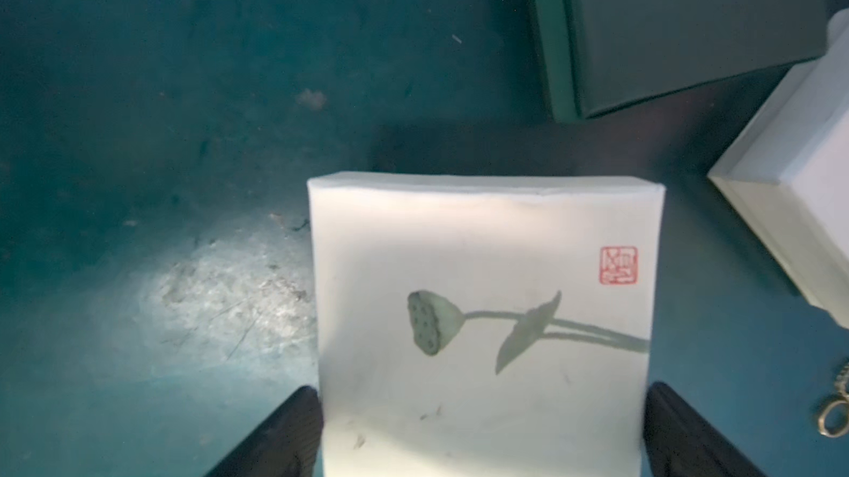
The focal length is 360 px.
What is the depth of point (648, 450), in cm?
9.4
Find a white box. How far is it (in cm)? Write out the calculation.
Pixel: (486, 418)
Opposite edges: (318, 332), (647, 357)
Span in the image = sqrt((647 - 318)^2 + (357 - 332)^2) = 330 px
Actual span ≈ 8.4 cm
Distance = focal length * actual span / span in the image = 360 * 8.4 / 330 = 9.2 cm
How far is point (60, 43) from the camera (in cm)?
10.5
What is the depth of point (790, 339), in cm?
16.9
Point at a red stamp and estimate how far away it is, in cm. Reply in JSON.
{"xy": [618, 264], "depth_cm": 8.9}
